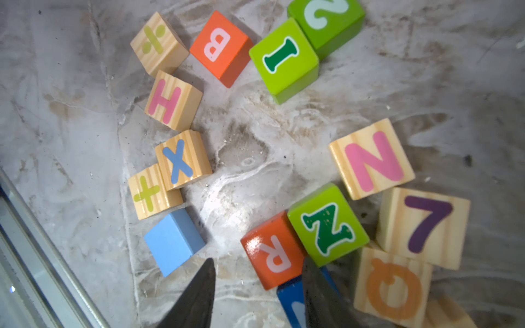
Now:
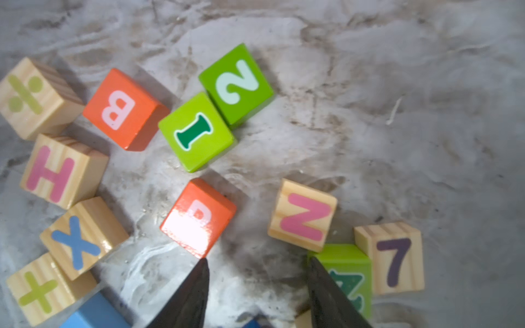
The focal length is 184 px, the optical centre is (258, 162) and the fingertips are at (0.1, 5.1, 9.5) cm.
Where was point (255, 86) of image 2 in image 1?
[345, 8]
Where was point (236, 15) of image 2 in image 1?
out of view
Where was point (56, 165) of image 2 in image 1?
[168, 94]
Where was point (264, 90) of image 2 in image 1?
[354, 11]
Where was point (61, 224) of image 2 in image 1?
[171, 143]
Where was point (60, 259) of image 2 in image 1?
[164, 171]
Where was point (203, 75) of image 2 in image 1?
[292, 5]
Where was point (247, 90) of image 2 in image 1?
[335, 13]
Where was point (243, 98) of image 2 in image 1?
[330, 22]
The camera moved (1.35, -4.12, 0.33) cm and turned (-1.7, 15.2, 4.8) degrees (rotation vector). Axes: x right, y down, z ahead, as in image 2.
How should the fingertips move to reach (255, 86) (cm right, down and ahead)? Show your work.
Match in image 1: (345, 8)
Lens distortion: small
Without the rotation = (345, 8) rotated by (1.7, -15.2, -4.8) degrees = (280, 6)
Parallax in y = 6 - 86 = -80 px
Pixels from centre = 6 - 162 = -156 px
Depth = (focal length × move down - pixels from centre × move ahead) / parallax = (184 × (-4.12) - (-156) × 0.33) / (-80) = (-758.08 - (-51.48)) / (-80) = -706.6 / (-80) = 8.8 cm
Right of the camera ≈ -0.1 cm
Down from the camera ≈ -3.4 cm
Offset = (right, down, depth) - fingertips = (-0.1, -3.4, 8.8) - (0.1, 5.1, 9.5) = (-0.2, -8.5, -0.7) cm
Between the fingers? no
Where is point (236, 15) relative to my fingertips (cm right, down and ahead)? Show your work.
Match in image 1: out of view, so can't triangulate
Depth ≈ 10.9 cm
Right of the camera ≈ -1.3 cm
Down from the camera ≈ -8.2 cm
Offset = (right, down, depth) - fingertips = (-1.3, -8.2, 10.9) - (0.1, 5.1, 9.5) = (-1.4, -13.3, 1.4) cm
Between the fingers? no
